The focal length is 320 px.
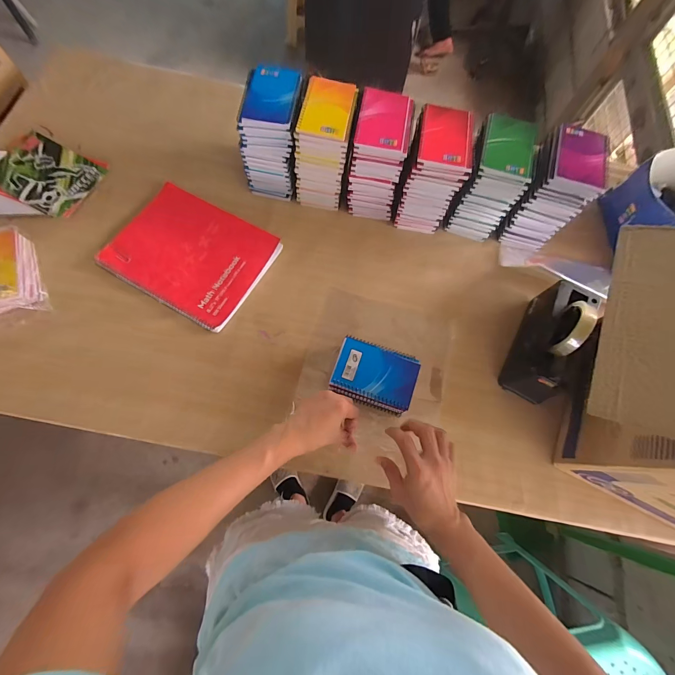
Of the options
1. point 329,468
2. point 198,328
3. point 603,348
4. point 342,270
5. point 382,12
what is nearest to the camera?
point 603,348

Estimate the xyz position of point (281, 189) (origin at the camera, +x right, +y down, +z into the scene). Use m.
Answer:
(-0.120, -0.315, 0.688)

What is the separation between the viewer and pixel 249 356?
1.890ft

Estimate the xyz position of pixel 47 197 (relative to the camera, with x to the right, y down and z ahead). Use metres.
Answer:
(-0.599, -0.288, 0.665)

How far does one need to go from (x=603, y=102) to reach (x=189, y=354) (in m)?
2.257

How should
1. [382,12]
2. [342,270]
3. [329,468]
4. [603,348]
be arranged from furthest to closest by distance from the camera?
[382,12]
[342,270]
[329,468]
[603,348]

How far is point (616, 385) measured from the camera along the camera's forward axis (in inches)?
13.54

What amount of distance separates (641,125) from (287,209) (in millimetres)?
1518

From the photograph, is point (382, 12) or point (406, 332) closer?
point (406, 332)

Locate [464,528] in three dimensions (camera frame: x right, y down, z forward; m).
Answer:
(0.148, 0.223, 0.377)

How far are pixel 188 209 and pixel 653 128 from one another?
1.682m

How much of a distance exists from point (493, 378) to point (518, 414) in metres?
0.074

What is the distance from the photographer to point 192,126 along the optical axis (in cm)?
78.3

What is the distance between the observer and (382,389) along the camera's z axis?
515 mm

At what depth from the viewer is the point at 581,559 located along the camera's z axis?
1.194 m

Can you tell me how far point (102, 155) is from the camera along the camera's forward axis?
0.708 metres

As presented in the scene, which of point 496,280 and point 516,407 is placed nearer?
point 516,407

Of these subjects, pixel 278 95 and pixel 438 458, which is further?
pixel 278 95

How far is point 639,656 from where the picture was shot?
719mm

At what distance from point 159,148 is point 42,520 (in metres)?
1.532

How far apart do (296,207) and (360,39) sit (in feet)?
6.049

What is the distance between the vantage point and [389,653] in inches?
7.01

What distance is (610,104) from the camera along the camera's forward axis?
157.4 cm
